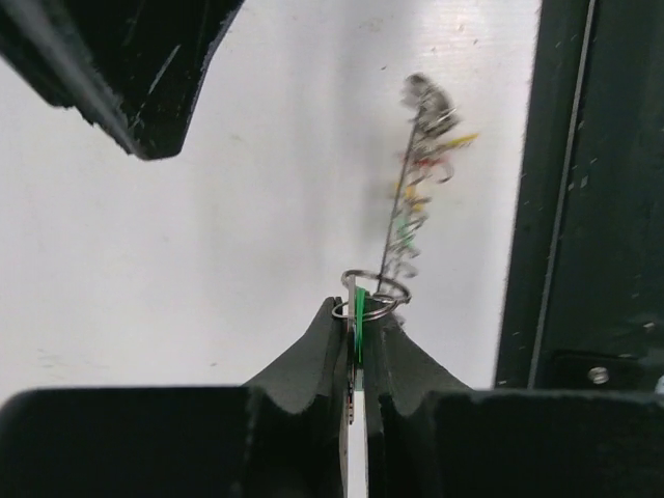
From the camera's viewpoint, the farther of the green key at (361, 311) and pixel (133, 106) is the green key at (361, 311).
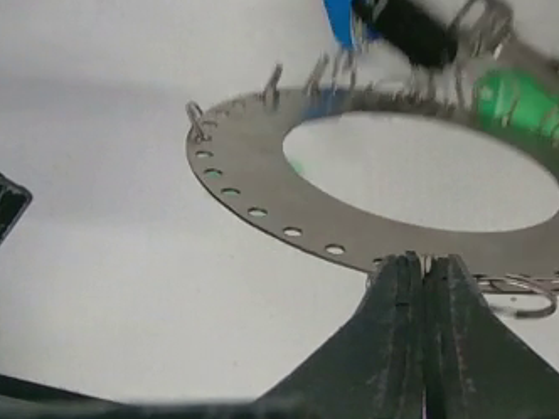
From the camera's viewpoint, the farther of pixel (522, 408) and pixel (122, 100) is pixel (122, 100).
